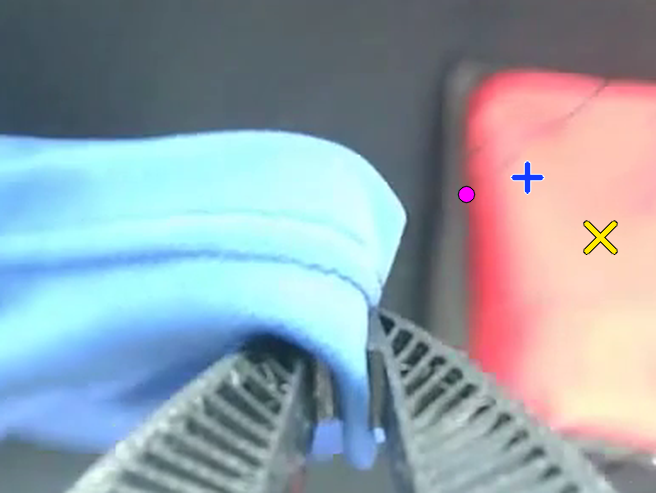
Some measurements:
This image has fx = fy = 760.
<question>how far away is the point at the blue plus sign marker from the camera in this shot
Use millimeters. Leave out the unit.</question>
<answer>286</answer>
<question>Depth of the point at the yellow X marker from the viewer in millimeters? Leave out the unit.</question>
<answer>278</answer>
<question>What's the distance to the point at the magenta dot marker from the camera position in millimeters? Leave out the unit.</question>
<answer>296</answer>
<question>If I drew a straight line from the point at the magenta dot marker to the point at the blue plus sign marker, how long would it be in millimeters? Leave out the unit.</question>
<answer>25</answer>
